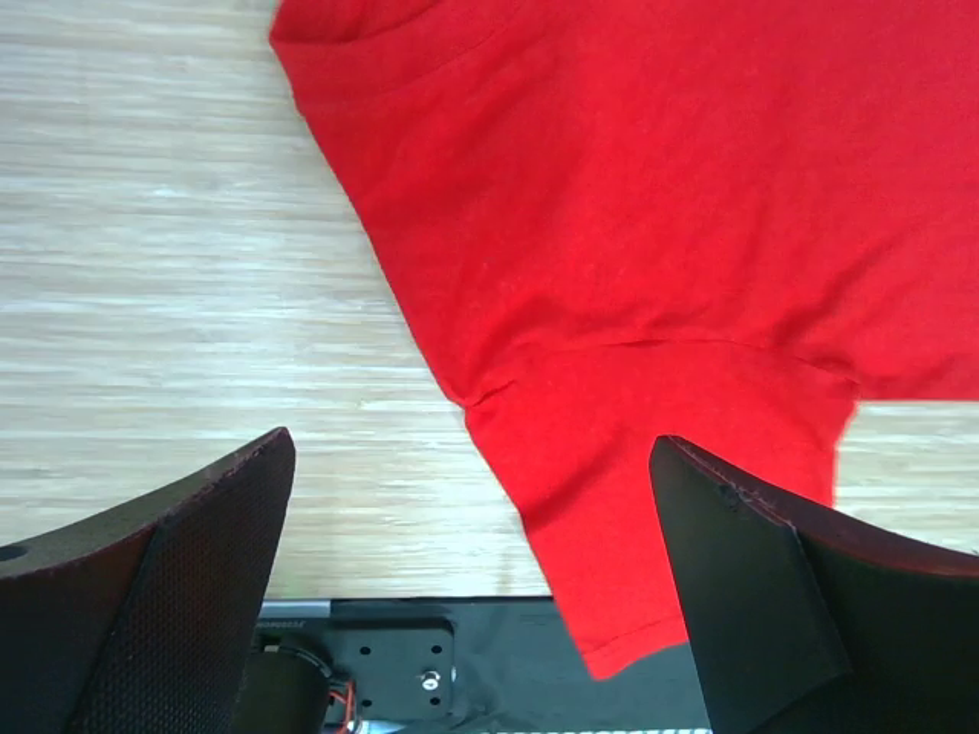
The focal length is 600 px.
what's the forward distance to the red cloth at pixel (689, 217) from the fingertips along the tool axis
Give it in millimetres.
147 mm
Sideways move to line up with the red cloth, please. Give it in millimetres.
95 mm to the right
